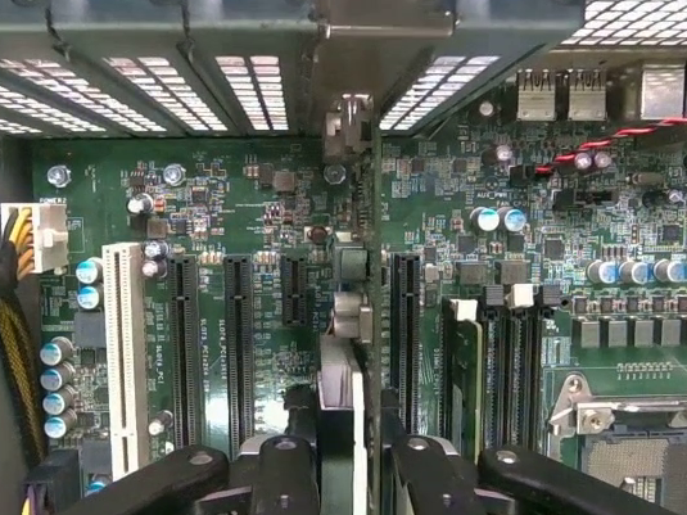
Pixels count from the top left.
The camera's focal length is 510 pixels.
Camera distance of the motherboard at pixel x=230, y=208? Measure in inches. around 7.2 in
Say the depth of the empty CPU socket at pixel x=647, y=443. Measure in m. around 0.203 m
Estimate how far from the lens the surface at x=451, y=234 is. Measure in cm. around 19.1 cm
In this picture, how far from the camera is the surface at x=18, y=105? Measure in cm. around 12.4 cm
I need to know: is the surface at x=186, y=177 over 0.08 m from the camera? yes
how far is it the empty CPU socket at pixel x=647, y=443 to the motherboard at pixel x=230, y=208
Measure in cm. around 18.5 cm
